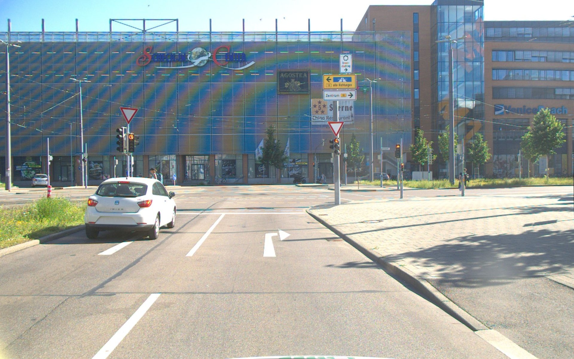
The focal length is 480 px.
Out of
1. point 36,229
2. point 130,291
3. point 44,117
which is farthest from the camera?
point 44,117

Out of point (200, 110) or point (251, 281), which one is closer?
point (251, 281)

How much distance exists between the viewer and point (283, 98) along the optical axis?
78474 mm

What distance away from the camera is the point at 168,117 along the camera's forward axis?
7812cm

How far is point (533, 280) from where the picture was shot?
688cm

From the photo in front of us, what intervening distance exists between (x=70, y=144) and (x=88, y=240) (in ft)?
239

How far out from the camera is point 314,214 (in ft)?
60.8

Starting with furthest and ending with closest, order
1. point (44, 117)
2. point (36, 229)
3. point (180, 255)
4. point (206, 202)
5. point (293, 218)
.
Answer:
point (44, 117)
point (206, 202)
point (293, 218)
point (36, 229)
point (180, 255)

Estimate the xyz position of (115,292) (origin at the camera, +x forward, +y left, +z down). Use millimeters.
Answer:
(6645, 2426, 1517)

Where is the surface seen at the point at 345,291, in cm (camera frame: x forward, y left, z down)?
(671, -75, 153)

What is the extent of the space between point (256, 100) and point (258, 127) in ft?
14.0

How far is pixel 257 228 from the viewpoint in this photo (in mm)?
14392

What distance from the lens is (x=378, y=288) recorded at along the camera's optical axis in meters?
6.82

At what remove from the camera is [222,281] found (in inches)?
286

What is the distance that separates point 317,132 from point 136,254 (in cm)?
6998

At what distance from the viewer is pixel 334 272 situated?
8.13 meters

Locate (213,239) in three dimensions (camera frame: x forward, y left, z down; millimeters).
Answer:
(11973, 1944, 1484)

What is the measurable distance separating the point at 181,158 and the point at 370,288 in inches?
2927

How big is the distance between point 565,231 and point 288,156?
66394 mm

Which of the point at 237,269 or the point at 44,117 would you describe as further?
the point at 44,117

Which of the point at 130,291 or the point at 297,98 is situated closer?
the point at 130,291

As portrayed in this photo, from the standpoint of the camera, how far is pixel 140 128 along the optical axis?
7787 centimetres

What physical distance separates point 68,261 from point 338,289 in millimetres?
5155
